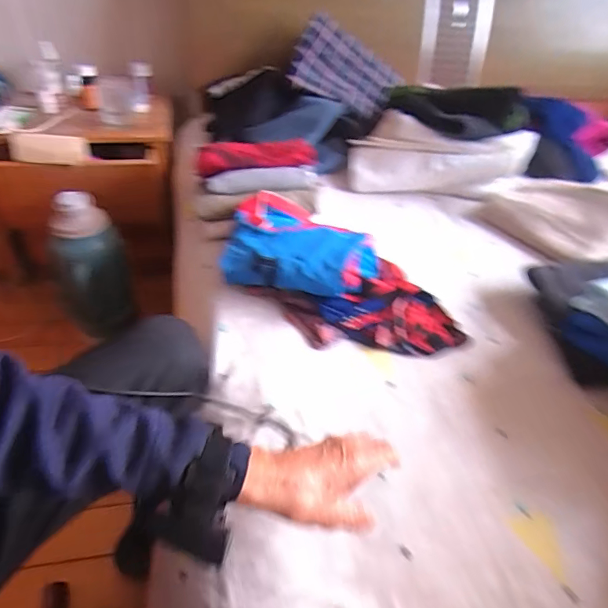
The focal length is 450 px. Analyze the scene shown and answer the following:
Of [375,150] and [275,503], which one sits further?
[375,150]

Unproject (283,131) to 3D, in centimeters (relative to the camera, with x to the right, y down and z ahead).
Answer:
(-5.2, -43.0, 112.4)

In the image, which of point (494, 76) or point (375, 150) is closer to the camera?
point (375, 150)

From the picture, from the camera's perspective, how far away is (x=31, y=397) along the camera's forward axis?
318 mm

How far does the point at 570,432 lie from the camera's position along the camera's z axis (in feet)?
2.018

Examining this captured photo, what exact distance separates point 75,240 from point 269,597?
83.3 centimetres

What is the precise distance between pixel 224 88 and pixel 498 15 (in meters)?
0.800

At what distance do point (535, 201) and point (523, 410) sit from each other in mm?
523

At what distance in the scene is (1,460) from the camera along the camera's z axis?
306 mm

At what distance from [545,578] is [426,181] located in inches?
32.49

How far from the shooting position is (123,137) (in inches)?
43.53

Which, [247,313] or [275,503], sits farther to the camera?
[247,313]

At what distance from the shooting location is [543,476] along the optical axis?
1.851 feet

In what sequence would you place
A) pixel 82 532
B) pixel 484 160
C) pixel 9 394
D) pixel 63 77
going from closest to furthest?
pixel 9 394, pixel 82 532, pixel 484 160, pixel 63 77

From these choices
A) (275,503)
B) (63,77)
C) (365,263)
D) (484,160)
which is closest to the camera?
(275,503)

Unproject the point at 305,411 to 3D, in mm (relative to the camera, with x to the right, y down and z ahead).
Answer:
(2, 141, 598)

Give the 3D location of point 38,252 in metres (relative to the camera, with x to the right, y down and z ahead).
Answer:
(-0.707, -0.138, 1.218)

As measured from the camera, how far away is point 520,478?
0.562m

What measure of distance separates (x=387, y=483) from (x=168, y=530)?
0.881ft

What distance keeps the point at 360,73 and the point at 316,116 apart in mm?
185

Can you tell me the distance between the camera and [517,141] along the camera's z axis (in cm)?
103.9

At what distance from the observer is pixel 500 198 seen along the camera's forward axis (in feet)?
3.255

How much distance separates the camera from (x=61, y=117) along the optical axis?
1105 millimetres
